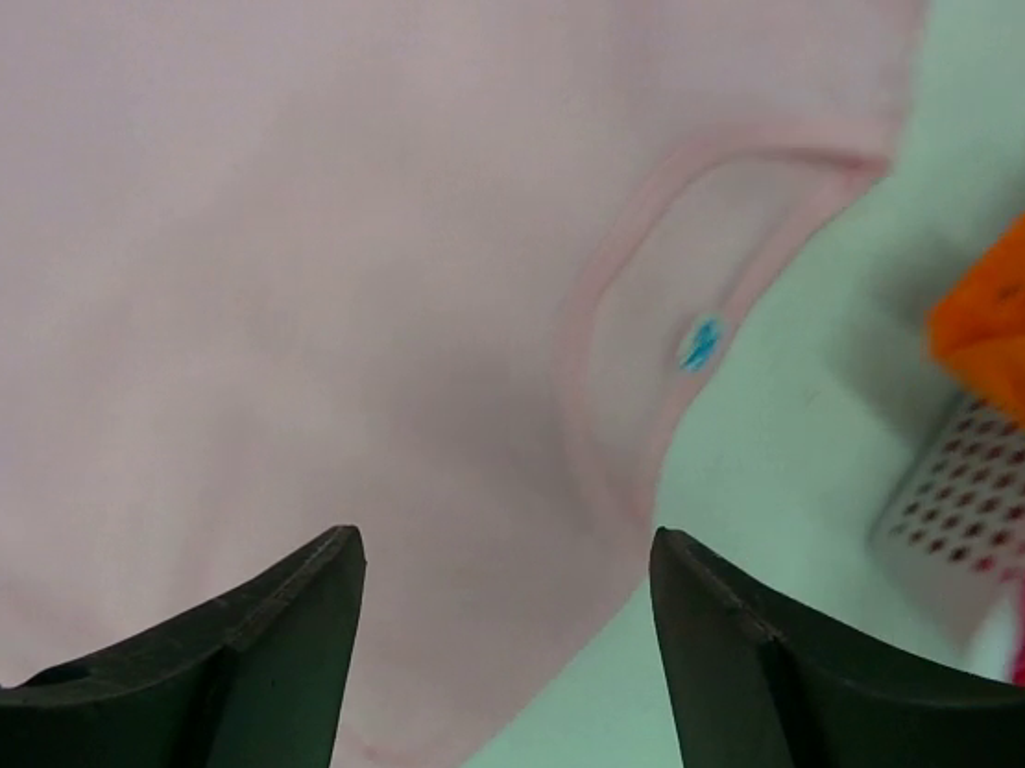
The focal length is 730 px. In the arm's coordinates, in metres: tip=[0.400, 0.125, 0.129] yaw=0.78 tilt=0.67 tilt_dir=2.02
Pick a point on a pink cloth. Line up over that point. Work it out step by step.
Pink cloth: at (281, 268)
Where the gripper would land: (423, 423)
Offset right in the picture ≈ -0.046 m
Offset up in the picture ≈ 0.056 m
Picture right, in the arm's axes = (cos(yaw), sin(yaw)) = (cos(0.78), sin(0.78)) = (0.711, 0.703)
Picture up, in the arm's axes = (-sin(yaw), cos(yaw)) = (-0.703, 0.711)
Move = offset right * picture right + offset up * picture up = -0.046 * (0.711, 0.703) + 0.056 * (-0.703, 0.711) = (-0.072, 0.007) m
Goal = tip + move = (0.400, 0.125) + (-0.072, 0.007) = (0.328, 0.132) m
Distance to move = sqrt((-0.072)^2 + 0.007^2) = 0.072 m
Lined up already (within 0.02 m)? 0.072 >= 0.02, so no
